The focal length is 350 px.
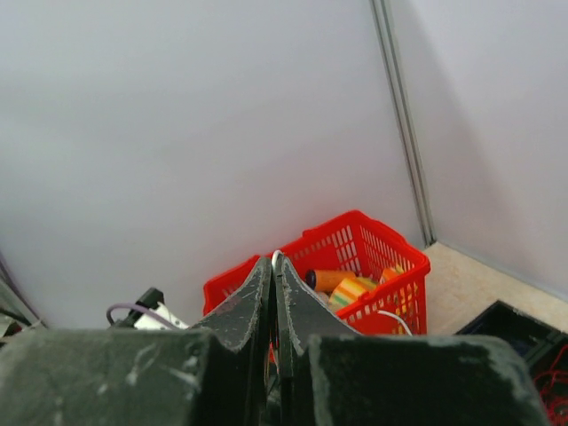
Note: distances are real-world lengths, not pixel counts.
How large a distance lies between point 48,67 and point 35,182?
21.9cm

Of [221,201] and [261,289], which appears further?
[221,201]

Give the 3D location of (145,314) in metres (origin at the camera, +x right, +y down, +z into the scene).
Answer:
(-0.192, 0.138, 0.482)

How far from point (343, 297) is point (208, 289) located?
12.91 inches

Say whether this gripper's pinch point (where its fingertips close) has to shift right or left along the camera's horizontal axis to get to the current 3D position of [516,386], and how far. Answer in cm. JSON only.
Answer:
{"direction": "right", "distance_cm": 2.5}

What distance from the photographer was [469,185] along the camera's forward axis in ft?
2.854

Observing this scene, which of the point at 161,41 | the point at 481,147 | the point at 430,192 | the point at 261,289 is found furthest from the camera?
the point at 430,192

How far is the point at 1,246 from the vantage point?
27.19 inches

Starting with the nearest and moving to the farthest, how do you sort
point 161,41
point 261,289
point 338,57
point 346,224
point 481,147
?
point 261,289
point 161,41
point 481,147
point 338,57
point 346,224

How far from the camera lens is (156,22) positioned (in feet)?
2.222

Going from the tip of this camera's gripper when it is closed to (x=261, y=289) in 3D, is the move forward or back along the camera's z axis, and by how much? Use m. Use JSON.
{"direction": "back", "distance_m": 0.045}

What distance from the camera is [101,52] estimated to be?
0.660 m

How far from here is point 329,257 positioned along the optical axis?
93.8 centimetres

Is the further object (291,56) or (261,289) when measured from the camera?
(291,56)

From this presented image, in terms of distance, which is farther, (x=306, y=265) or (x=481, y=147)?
(x=306, y=265)

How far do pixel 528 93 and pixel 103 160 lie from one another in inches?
32.89

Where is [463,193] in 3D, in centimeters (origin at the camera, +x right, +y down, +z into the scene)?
(46.8, -6.0, 89.8)

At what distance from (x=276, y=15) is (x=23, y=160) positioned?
59.5 centimetres

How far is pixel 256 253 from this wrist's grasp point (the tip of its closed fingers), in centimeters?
76.8

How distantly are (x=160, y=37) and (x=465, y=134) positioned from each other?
701 millimetres

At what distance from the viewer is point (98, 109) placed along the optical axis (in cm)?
68.5

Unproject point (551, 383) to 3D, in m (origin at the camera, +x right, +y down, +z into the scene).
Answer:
(0.473, 0.297, 0.608)

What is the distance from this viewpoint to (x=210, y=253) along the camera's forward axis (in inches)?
33.94

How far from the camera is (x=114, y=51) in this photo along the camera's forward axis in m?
0.666

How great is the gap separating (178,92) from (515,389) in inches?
31.06

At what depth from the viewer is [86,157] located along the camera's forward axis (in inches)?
27.61

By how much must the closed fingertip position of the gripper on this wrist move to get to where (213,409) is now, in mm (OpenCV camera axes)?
(-3, -1, -116)
